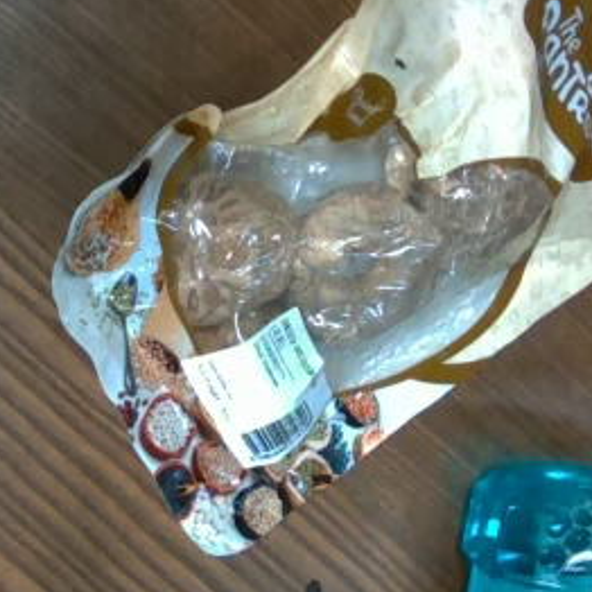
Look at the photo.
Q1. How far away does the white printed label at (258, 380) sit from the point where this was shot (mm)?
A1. 216

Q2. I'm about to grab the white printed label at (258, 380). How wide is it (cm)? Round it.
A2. 4

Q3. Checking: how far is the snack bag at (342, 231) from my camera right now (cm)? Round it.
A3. 21

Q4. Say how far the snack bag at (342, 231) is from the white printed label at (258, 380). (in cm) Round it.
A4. 5

